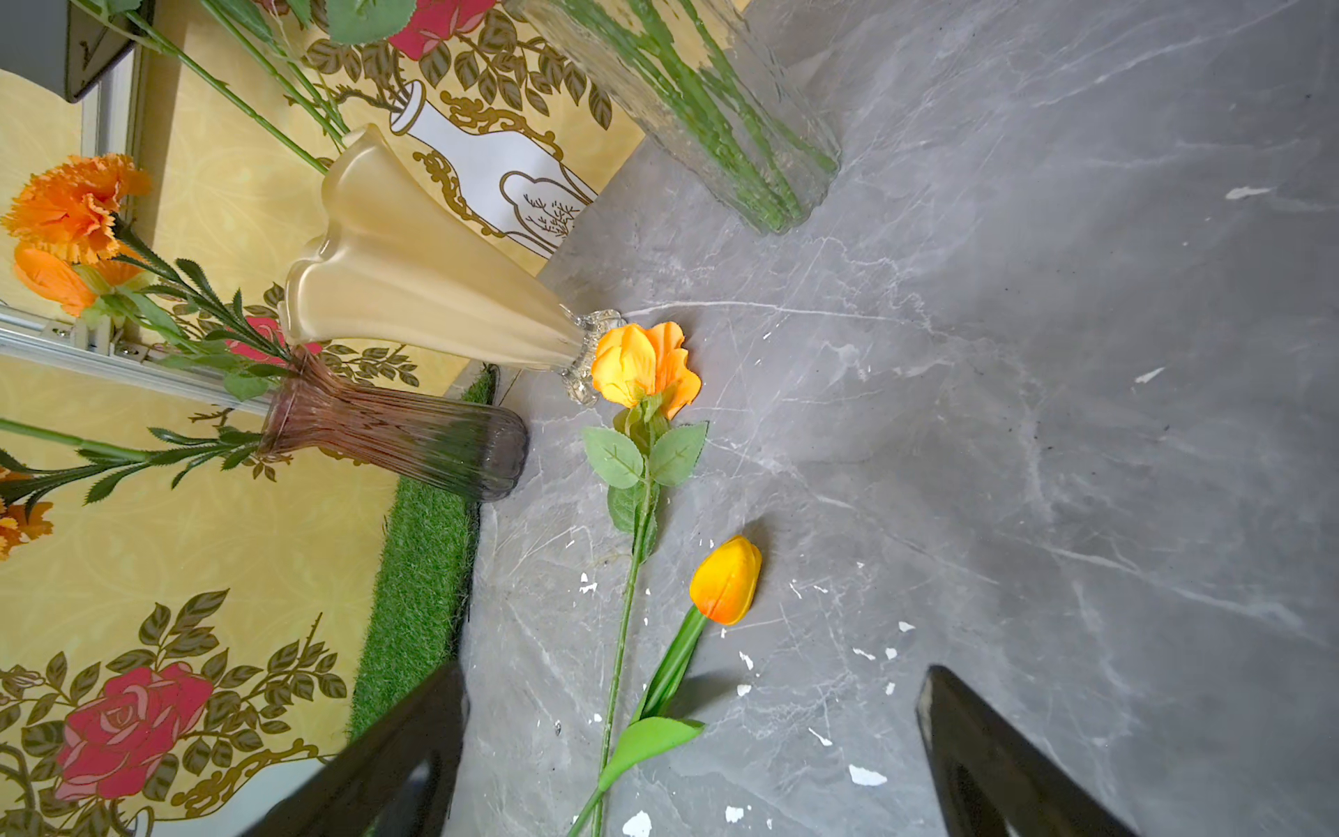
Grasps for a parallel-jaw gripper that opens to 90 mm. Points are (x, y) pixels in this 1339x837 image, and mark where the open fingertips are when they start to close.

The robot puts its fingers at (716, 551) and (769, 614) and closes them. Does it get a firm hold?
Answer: Yes

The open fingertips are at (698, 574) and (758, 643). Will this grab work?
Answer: Yes

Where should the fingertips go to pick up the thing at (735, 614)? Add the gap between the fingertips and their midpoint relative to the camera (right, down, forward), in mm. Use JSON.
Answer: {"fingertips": [[704, 543], [782, 629]], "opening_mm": 70, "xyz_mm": [31, 85, 264]}

